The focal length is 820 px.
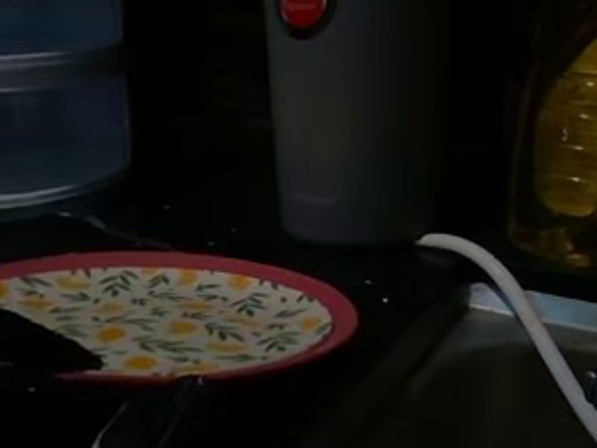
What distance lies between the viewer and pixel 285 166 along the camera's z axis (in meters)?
0.535

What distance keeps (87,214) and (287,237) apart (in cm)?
14.9

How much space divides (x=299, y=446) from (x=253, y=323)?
8.6 cm

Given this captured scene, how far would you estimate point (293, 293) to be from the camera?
427 mm

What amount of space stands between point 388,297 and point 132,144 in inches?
12.27

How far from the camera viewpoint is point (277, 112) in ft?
1.734

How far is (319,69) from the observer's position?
1.616 feet

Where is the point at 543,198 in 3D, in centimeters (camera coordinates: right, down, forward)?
(15.8, -1.6, 51.4)

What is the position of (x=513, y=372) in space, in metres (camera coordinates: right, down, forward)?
(0.126, 0.087, 0.464)

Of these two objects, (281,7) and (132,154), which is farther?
(132,154)

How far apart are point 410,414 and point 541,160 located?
0.645 ft

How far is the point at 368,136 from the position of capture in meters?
0.497

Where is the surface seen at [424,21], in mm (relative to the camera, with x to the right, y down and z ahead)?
(75, -120, 483)

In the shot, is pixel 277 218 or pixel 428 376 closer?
pixel 428 376

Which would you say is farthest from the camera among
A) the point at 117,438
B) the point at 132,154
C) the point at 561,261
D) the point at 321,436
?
the point at 132,154

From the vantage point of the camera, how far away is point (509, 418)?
1.525ft

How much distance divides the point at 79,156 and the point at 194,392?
56.4 centimetres

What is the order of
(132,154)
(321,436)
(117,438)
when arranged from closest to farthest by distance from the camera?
(117,438) → (321,436) → (132,154)

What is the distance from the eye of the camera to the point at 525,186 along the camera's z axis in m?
0.521

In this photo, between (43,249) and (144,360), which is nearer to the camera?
(144,360)

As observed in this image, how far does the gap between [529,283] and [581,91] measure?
12.1cm

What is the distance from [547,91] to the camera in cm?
50.1

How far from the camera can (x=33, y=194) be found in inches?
23.38
